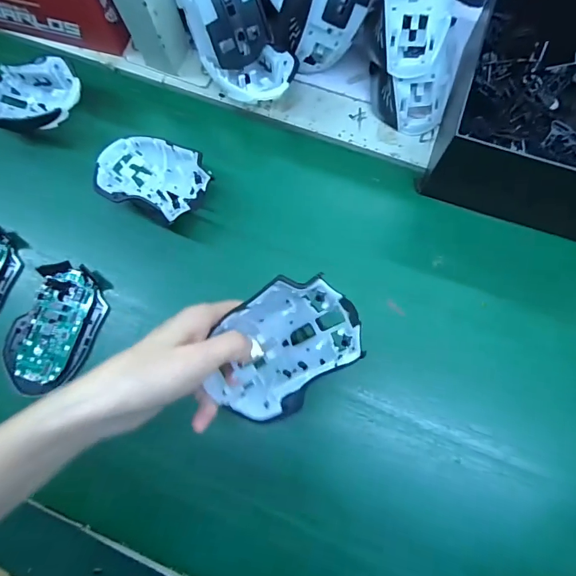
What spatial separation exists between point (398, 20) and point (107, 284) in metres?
0.346

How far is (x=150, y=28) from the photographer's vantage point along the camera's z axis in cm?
34.3

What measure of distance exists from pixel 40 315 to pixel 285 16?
352 mm

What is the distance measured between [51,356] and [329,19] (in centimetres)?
38.5

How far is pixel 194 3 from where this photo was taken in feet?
1.082

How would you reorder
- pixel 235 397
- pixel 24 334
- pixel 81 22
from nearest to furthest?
1. pixel 235 397
2. pixel 24 334
3. pixel 81 22

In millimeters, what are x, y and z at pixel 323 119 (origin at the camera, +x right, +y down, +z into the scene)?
(36, -171, 383)

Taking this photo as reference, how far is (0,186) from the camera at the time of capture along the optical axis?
400 mm

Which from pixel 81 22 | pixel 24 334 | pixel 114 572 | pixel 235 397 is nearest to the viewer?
pixel 235 397

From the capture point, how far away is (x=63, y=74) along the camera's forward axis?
1.210 ft

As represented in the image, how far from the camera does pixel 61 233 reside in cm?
40.9

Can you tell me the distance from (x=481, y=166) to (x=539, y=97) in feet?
0.288

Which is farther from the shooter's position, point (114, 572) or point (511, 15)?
point (511, 15)

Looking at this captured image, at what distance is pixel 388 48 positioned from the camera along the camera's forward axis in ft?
1.073

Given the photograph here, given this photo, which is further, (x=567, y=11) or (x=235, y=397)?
(x=567, y=11)

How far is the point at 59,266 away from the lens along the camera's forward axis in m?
0.353

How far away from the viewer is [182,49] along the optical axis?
0.384m

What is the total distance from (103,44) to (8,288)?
272 mm

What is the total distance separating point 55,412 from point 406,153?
0.354 m

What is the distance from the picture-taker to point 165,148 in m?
0.356

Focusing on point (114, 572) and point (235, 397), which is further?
point (114, 572)

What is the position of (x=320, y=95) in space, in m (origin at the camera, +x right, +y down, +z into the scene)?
(0.034, -0.199, 0.389)

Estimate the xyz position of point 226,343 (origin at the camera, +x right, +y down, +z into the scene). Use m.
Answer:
(-0.038, 0.034, 0.232)
